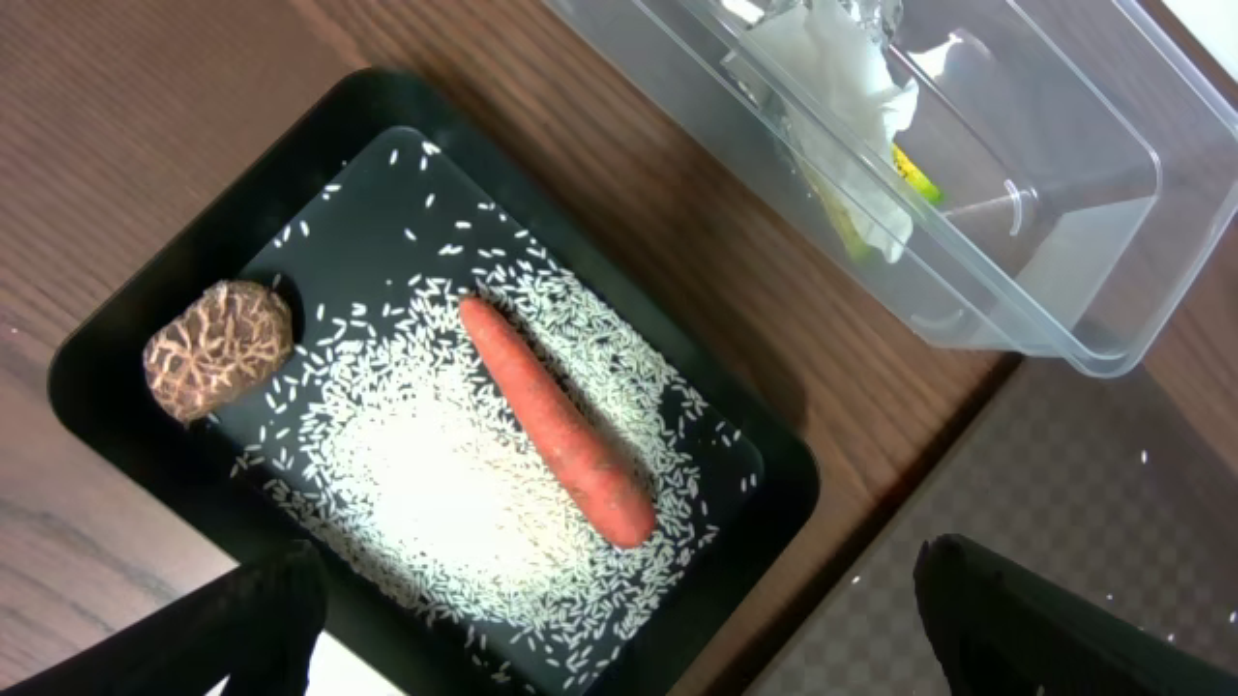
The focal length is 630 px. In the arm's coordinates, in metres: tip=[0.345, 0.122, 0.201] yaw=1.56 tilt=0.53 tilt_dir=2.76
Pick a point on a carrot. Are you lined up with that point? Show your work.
Carrot: pixel (590, 466)
Where the gripper would land: (528, 439)
Gap right in the picture: about 0.027 m
Gap up in the picture: about -0.011 m
Picture right, in the arm's axes = (cos(yaw), sin(yaw)) = (cos(1.56), sin(1.56)) = (0.011, 1.000)
Picture up, in the arm's axes = (-sin(yaw), cos(yaw)) = (-1.000, 0.011)
Move = gap right * picture right + gap up * picture up = 0.027 * (0.011, 1.000) + (-0.011) * (-1.000, 0.011) = (0.011, 0.027) m
Target = tip + move = (0.345, 0.122) + (0.011, 0.027) = (0.356, 0.149) m
Distance to move = sqrt(0.011^2 + 0.027^2) = 0.029 m
Lined up (within 0.02 m)? 0.029 >= 0.02, so no
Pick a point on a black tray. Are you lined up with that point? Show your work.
Black tray: pixel (175, 461)
Where the gripper would land: (528, 439)
Gap right in the picture: about -0.148 m
Gap up in the picture: about -0.010 m
Picture right, in the arm's axes = (cos(yaw), sin(yaw)) = (cos(1.56), sin(1.56)) = (0.011, 1.000)
Picture up, in the arm's axes = (-sin(yaw), cos(yaw)) = (-1.000, 0.011)
Move = gap right * picture right + gap up * picture up = -0.148 * (0.011, 1.000) + (-0.010) * (-1.000, 0.011) = (0.008, -0.148) m
Target = tip + move = (0.345, 0.122) + (0.008, -0.148) = (0.353, -0.026) m
Distance to move = sqrt(0.008^2 + (-0.148)^2) = 0.148 m
Lined up (within 0.02 m)? 0.148 >= 0.02, so no
